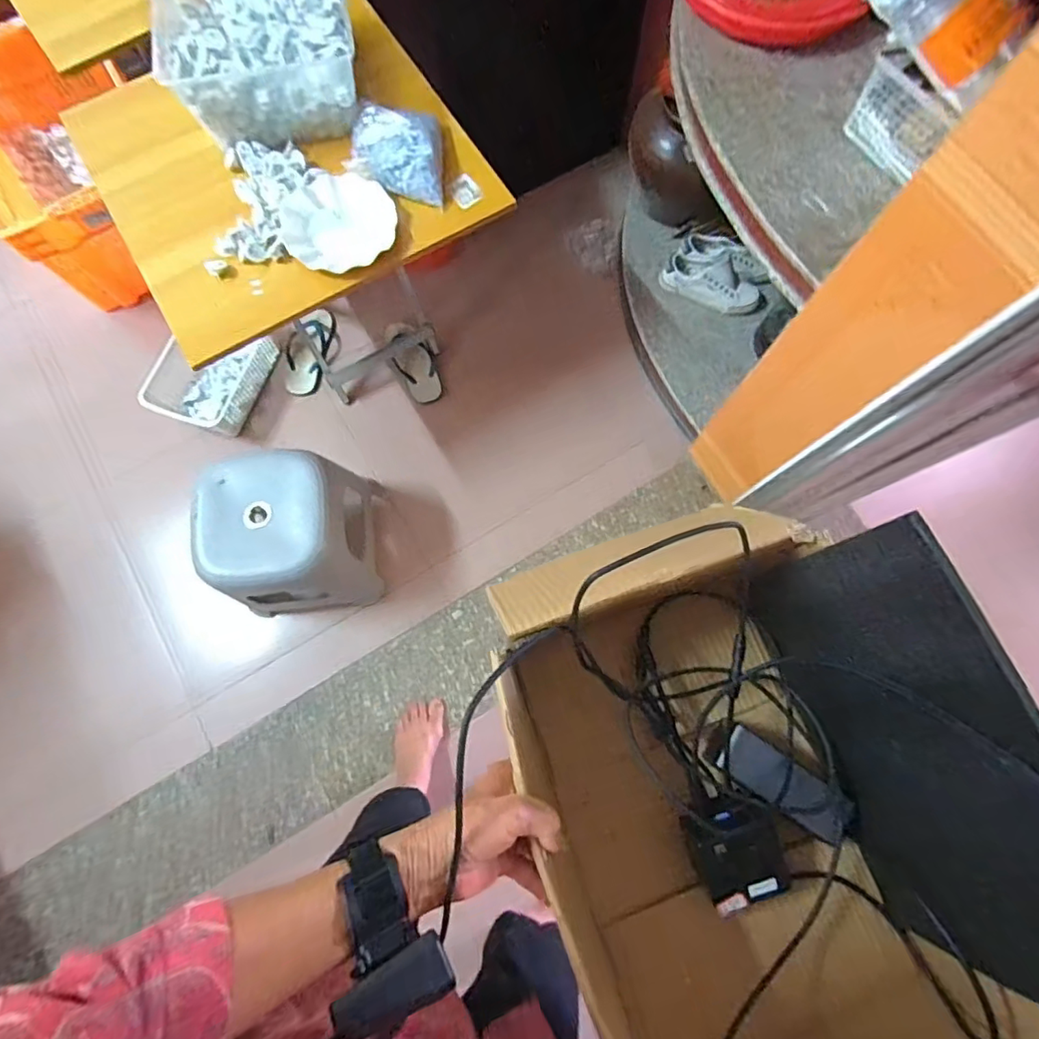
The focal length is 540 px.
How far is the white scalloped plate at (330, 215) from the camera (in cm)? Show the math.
Endpoints: (277, 218), (398, 218)
Actual size ≈ 19.8 cm
Size in pixels = 398 - 277 = 121 px
Distance = focal length · actual size / size in pixels = 540 · 19.8 / 121 = 88.4 cm
